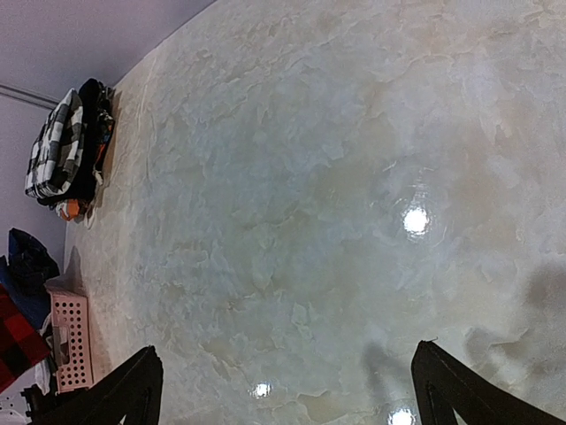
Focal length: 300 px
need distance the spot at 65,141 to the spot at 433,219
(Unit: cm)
57.7 centimetres.
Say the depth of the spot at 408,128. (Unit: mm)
196 millimetres.
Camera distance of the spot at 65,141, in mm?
441 millimetres.
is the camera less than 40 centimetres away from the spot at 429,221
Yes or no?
Yes.
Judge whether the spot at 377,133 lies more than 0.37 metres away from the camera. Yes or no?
No.
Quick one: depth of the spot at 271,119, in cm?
27.4 centimetres.
